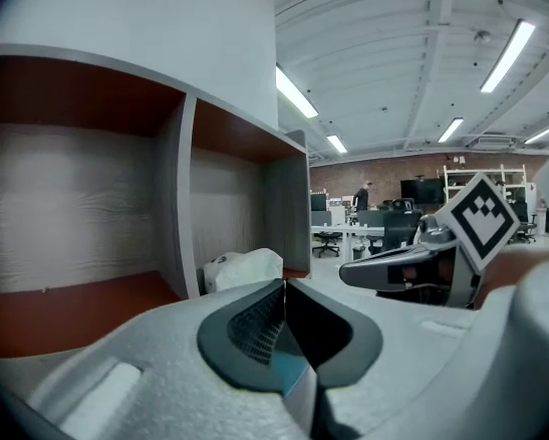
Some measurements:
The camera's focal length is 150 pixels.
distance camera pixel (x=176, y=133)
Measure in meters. Roughly 0.117 m.
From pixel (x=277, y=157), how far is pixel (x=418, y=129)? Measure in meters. Roughly 4.413 m.
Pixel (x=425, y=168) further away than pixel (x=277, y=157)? Yes.
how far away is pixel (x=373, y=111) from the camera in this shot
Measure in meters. Roughly 2.063 m.
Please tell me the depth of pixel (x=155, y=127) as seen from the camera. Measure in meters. Roughly 0.153 m.
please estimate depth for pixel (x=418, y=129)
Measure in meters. Roughly 2.309 m.
